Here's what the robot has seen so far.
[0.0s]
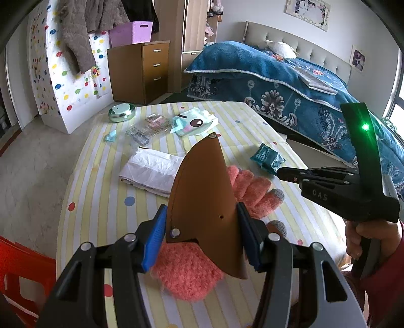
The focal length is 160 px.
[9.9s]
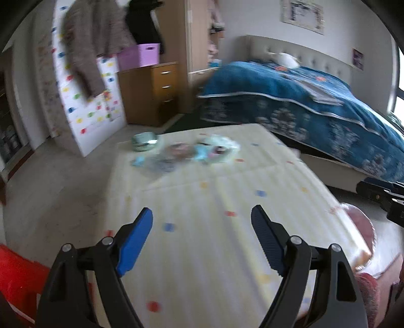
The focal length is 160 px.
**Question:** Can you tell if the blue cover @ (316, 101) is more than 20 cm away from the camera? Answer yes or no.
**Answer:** yes

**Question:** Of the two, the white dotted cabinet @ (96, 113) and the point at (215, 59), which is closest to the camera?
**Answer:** the white dotted cabinet @ (96, 113)

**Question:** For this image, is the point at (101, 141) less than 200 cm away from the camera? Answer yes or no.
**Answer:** yes

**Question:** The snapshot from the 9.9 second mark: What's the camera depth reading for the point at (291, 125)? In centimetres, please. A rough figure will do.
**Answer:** 51 cm

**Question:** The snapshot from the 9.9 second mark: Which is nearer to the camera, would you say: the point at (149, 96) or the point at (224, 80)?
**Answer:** the point at (224, 80)

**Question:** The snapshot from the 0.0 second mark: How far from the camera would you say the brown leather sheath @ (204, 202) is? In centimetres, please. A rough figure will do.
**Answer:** 11 cm

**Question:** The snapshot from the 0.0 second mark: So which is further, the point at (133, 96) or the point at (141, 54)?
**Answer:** the point at (133, 96)

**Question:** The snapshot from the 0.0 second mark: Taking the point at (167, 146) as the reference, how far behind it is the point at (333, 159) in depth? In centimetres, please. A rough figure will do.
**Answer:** 29 cm

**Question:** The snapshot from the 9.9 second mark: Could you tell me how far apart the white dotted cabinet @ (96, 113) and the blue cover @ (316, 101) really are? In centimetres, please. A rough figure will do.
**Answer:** 150 cm

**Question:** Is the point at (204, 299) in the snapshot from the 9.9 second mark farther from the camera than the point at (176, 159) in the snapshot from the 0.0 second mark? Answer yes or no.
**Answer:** no

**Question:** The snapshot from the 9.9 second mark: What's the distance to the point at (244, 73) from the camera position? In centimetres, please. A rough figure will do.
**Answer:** 44 cm

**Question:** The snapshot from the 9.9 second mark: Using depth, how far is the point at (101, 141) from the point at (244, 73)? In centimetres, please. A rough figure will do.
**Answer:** 133 cm

